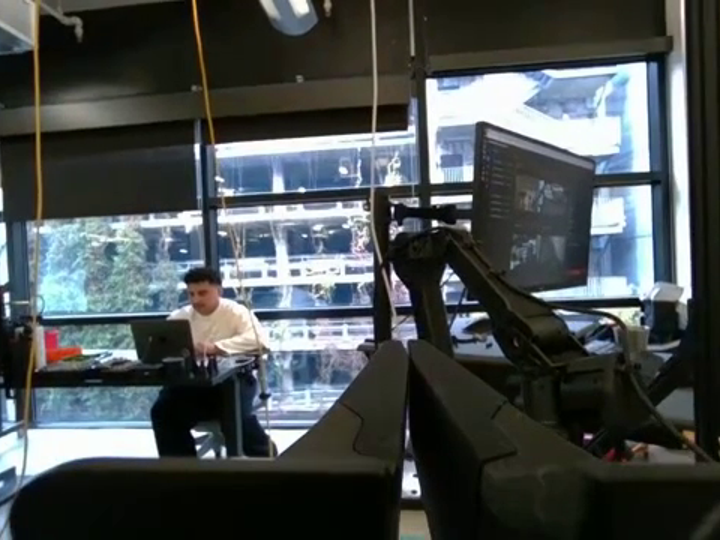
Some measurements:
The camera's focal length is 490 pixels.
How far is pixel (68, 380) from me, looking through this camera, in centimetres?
roughly 198.4 cm
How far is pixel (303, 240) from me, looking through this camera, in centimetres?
roughly 339.0 cm
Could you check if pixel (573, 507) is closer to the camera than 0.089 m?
yes
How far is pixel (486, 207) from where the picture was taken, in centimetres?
roughly 101.5 cm
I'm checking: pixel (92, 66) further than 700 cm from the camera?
no
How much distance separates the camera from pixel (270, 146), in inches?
roughly 132.6 in
